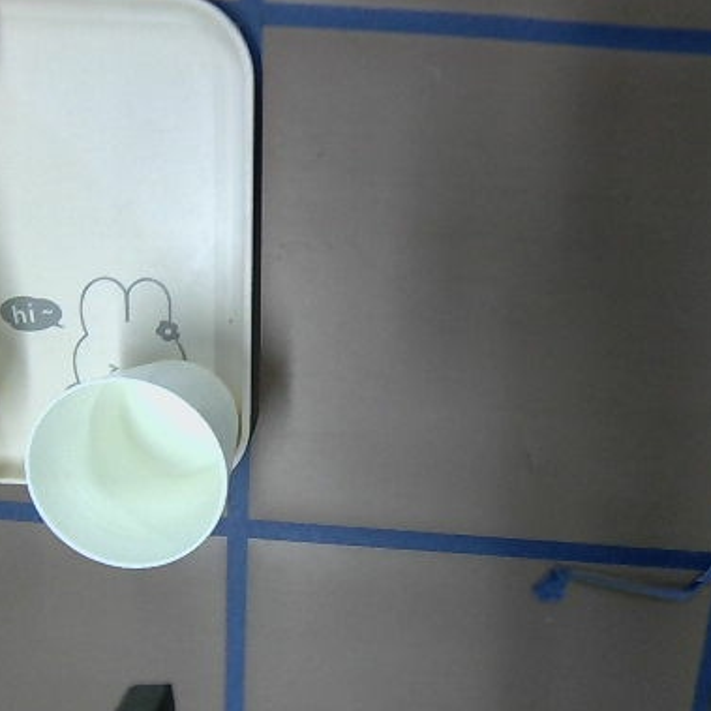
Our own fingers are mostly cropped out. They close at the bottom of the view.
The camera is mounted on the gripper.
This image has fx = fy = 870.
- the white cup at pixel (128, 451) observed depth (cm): 41
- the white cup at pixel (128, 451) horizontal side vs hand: left
